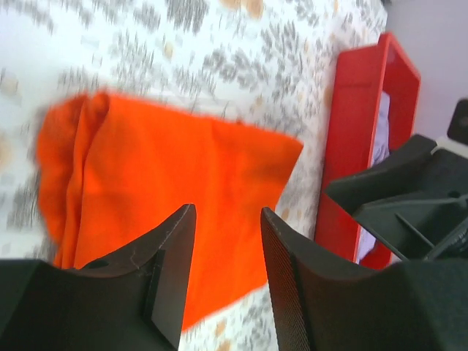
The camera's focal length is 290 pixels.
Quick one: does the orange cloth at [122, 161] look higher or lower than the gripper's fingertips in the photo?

higher

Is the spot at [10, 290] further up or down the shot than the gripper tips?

down

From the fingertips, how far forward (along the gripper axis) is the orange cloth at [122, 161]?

approximately 5.0 cm

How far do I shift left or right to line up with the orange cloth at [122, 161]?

left 7.0 cm

